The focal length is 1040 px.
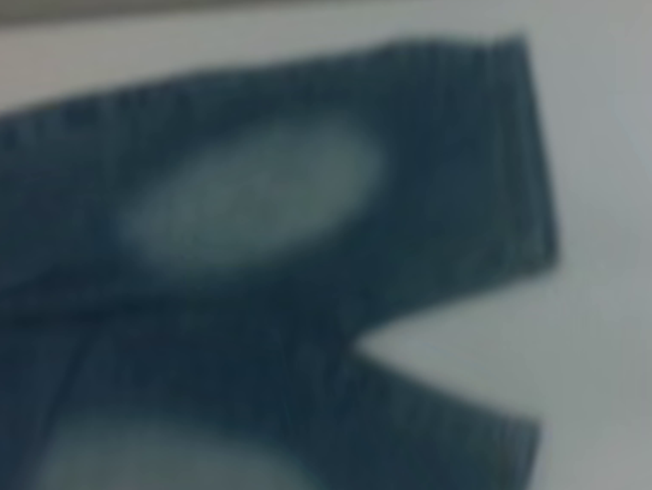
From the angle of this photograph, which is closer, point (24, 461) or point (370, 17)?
point (24, 461)

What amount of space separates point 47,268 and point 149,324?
0.091 m

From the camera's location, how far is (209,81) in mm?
713

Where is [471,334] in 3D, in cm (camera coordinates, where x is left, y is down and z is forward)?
(-7.7, 4.8, 54.8)

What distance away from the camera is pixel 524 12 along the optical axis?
0.683m

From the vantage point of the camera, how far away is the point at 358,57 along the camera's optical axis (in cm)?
69.3

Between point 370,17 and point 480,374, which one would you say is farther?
point 370,17

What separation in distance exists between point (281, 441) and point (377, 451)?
5.2 centimetres

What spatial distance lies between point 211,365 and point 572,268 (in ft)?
0.669

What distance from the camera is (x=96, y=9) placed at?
0.876m

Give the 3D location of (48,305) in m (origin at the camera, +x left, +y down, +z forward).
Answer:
(0.165, 0.037, 0.631)

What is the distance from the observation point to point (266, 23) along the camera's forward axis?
75.7 centimetres

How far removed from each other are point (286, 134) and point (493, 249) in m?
0.173

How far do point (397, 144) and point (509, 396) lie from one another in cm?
18.7

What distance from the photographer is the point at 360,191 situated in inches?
24.57

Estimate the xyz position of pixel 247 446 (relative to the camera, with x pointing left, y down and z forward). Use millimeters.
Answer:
(41, 105, 539)

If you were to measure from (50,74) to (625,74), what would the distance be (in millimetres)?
410

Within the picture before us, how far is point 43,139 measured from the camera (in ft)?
2.385

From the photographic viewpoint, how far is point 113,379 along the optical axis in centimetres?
58.5

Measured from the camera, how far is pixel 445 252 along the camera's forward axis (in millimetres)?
579
